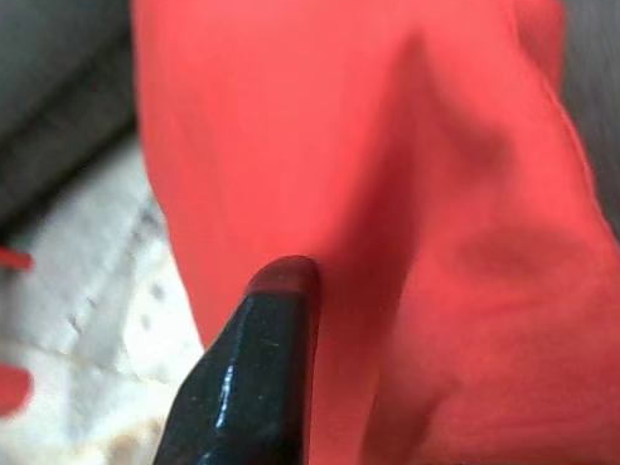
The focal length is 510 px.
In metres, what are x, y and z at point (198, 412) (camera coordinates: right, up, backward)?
(-0.013, -0.021, -0.062)

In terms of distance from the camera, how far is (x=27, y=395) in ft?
2.949

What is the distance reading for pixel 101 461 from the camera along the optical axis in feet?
2.496

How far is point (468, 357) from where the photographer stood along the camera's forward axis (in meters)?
0.070

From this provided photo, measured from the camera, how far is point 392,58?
8.6cm

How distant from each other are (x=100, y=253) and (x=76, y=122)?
0.771 ft

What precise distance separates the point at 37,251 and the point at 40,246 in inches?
0.49

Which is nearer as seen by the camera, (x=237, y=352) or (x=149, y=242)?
(x=237, y=352)

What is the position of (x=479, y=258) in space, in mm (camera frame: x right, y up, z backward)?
(25, -4, -74)

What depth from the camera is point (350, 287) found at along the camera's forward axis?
9.9 centimetres

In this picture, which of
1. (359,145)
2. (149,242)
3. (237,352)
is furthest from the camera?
(149,242)

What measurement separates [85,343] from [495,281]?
91.9 cm

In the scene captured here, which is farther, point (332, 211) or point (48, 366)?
point (48, 366)

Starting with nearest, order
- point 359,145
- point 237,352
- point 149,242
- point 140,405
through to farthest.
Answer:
point 237,352 < point 359,145 < point 140,405 < point 149,242

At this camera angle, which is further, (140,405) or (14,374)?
(14,374)

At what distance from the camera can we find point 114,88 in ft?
2.901

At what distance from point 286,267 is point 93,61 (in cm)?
87.6

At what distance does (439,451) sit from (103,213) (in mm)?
1013

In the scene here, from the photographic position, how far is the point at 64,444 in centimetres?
81.5

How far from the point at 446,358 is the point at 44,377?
3.211 ft

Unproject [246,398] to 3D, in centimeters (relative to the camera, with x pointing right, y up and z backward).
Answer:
(-0.8, -2.0, -6.2)

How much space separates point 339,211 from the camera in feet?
0.321

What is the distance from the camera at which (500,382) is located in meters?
0.067
